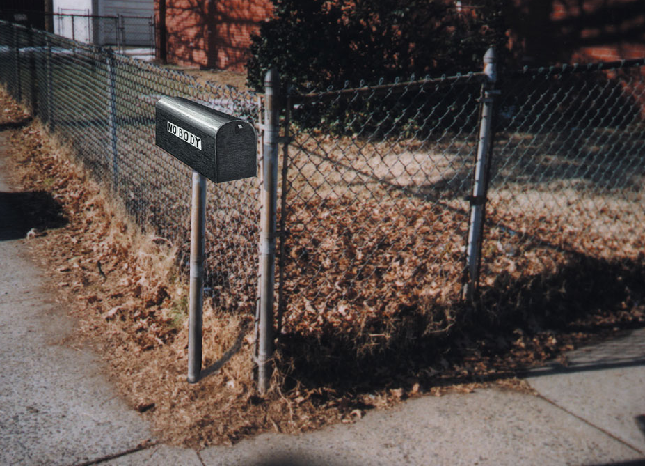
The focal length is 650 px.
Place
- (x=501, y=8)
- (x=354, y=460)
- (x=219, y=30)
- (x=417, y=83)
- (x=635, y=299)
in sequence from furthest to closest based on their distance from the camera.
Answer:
(x=219, y=30), (x=501, y=8), (x=635, y=299), (x=417, y=83), (x=354, y=460)

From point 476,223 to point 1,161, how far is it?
6347mm

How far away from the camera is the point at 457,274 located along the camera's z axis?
421 centimetres

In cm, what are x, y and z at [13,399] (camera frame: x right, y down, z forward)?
(-150, 81, 313)

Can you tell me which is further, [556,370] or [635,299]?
[635,299]

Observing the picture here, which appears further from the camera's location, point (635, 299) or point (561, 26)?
point (561, 26)

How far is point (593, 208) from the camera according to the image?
589 centimetres

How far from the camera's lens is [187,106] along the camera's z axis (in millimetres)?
2790

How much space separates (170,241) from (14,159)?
14.2ft

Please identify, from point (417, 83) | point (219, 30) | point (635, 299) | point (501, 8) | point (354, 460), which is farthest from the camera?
point (219, 30)

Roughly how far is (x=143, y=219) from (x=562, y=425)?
348 cm

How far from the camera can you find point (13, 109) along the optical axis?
11.2 metres

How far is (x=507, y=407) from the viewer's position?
3216mm

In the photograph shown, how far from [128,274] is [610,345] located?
322cm

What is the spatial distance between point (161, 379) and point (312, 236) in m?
2.07

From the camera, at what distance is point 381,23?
8.72 m

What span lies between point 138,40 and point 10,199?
28.1 meters

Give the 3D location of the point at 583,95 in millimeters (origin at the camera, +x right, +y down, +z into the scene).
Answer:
(4013, -2110, 9958)

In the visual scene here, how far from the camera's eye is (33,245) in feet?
17.0

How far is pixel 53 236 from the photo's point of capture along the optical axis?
540 cm

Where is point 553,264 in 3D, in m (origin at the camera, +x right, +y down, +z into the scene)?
(1.55, 0.21, 4.36)

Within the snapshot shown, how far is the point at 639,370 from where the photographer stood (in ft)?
11.7

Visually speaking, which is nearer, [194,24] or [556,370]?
[556,370]
